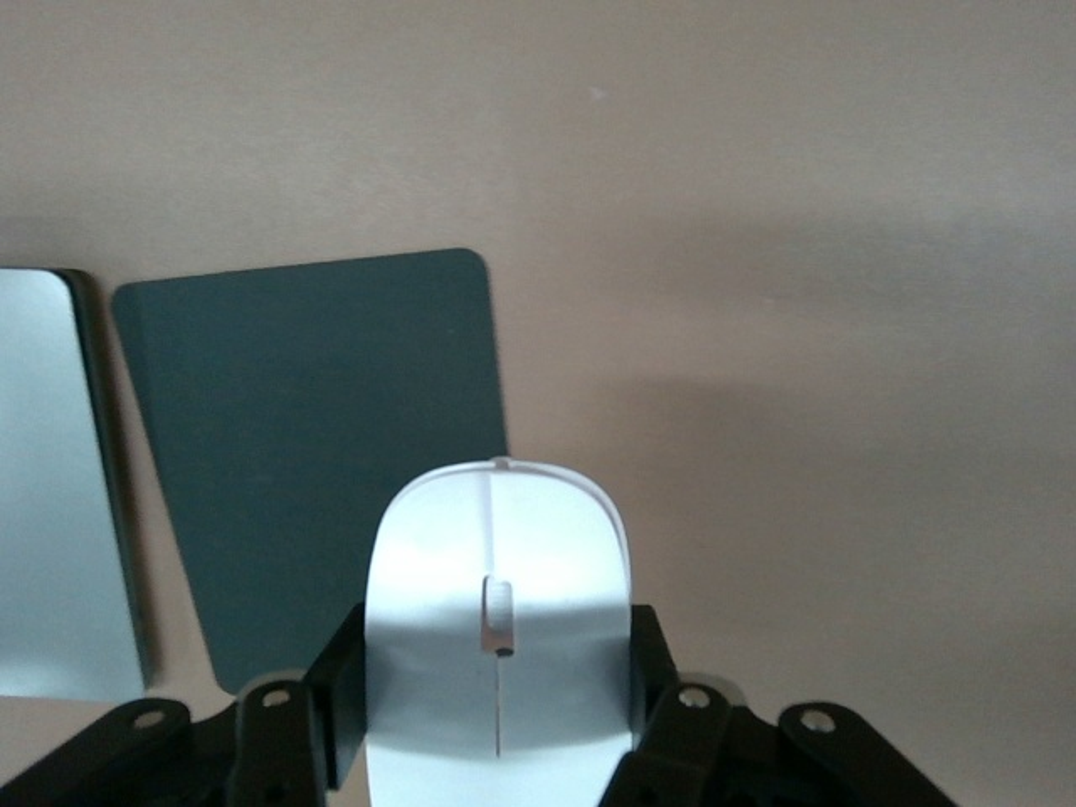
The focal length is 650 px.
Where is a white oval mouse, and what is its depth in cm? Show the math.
Position in the image: (498, 589)
Edge pixels: (365, 634), (629, 632)
Span in the image = √((629 − 365)² + (634 − 632)²) = 264 px
Real span ≈ 5.4 cm
Depth = focal length × real span / span in the image = 650 × 5.4 / 264 = 13.3 cm
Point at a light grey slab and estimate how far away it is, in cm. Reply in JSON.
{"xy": [69, 638], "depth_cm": 31.3}
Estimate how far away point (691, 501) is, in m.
0.284
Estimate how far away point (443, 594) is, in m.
0.131
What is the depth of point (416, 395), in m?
0.277
